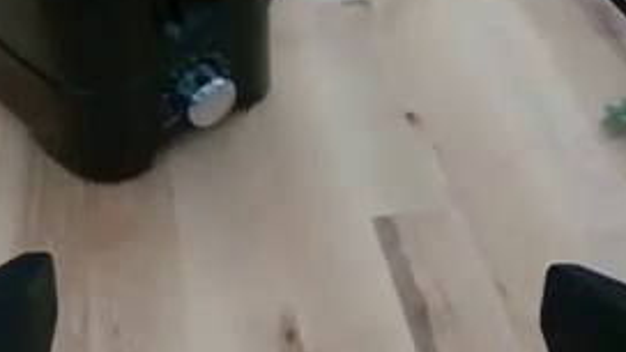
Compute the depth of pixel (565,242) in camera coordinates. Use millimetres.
360 mm

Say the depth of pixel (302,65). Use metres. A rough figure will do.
0.42 m

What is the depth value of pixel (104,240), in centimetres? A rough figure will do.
34 cm

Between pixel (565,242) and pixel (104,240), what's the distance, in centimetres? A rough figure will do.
21 cm

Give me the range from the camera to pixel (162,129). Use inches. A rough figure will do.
14 in

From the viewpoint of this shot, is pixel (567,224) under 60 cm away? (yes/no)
yes

